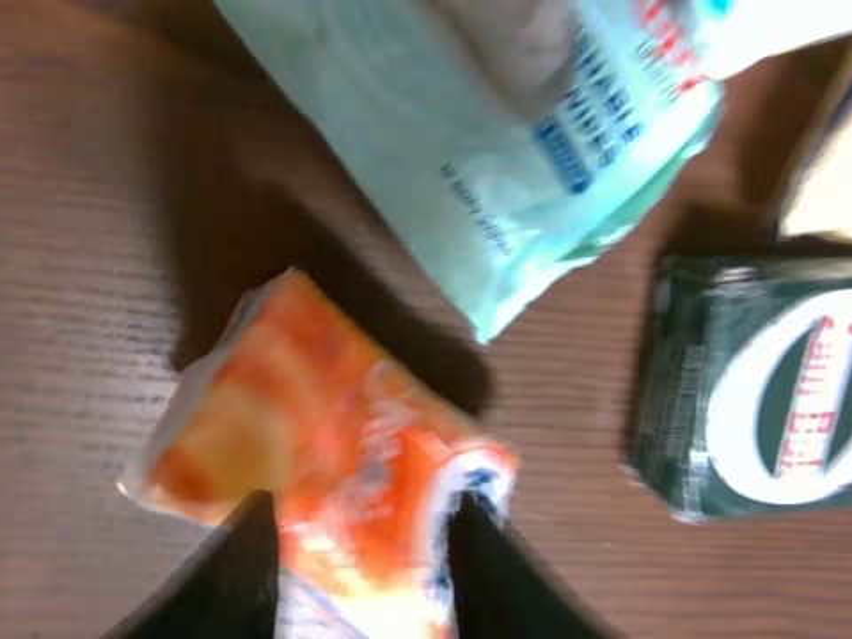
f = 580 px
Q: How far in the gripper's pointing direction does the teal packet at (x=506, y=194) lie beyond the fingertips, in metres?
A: approx. 0.033 m
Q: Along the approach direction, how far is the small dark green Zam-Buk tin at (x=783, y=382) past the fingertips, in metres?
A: approx. 0.042 m
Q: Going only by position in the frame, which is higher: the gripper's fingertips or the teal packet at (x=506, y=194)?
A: the teal packet at (x=506, y=194)
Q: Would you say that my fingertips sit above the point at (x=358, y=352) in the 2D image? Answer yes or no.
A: no
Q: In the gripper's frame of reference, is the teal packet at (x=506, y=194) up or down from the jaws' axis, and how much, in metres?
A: 0.047 m up
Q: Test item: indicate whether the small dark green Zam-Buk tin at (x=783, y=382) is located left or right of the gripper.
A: right
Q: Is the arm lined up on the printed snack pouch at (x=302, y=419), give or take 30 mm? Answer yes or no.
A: yes
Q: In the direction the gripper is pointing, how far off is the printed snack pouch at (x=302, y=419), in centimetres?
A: approx. 2.0 cm
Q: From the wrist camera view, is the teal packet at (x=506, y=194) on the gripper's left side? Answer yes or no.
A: no
